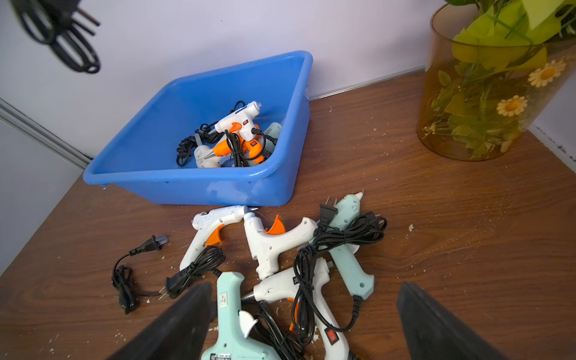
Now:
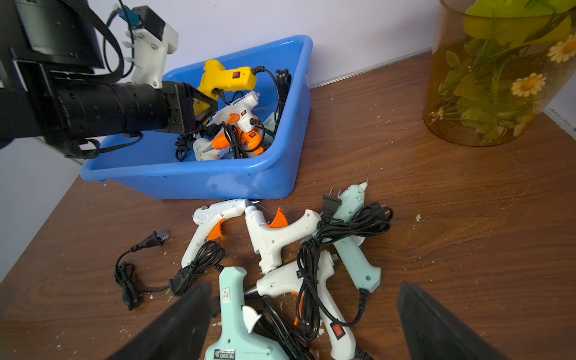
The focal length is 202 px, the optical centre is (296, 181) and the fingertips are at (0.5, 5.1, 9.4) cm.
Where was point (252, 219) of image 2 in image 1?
[250, 225]
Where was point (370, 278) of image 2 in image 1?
[364, 285]
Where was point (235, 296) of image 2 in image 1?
[232, 301]
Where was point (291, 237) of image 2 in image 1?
[288, 244]
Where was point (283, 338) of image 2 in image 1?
[278, 343]
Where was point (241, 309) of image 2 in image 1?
[238, 314]
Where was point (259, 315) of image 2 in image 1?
[255, 320]
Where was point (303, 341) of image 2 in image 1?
[297, 346]
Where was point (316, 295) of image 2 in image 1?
[311, 301]
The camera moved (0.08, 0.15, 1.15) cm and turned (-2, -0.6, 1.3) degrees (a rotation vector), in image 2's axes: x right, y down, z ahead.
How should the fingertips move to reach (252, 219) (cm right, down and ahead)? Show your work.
In image 1: (250, 225)
Lens distortion: small
Corrected for the turn = (250, 225) rotated by (2, 0.6, -1.3) degrees = (253, 219)
Shift in x = 253 - 252 = 1 px, too small to triangulate
Estimated depth ≈ 32.3 cm
Right of the camera ≈ -7.0 cm
Down from the camera ≈ 5.7 cm
Offset = (right, down, depth) - fingertips = (-7.0, 5.7, 32.3) - (0.5, 5.1, 9.4) = (-7.5, 0.6, 22.9) cm
Would the fingertips close on that exact spot? no
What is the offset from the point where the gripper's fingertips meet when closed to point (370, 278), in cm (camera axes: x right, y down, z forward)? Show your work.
In image 1: (364, 285)
Lens distortion: small
Corrected for the turn = (364, 285) rotated by (2, 0.6, -1.3) degrees = (367, 275)
Shift in x = 367 - 370 = -3 px, too small to triangulate
Estimated depth ≈ 23.0 cm
Right of the camera ≈ 8.4 cm
Down from the camera ≈ 10.3 cm
Offset = (right, down, depth) - fingertips = (8.4, 10.3, 23.0) - (0.5, 5.1, 9.4) = (7.9, 5.2, 13.6) cm
Would the fingertips close on that exact spot? no
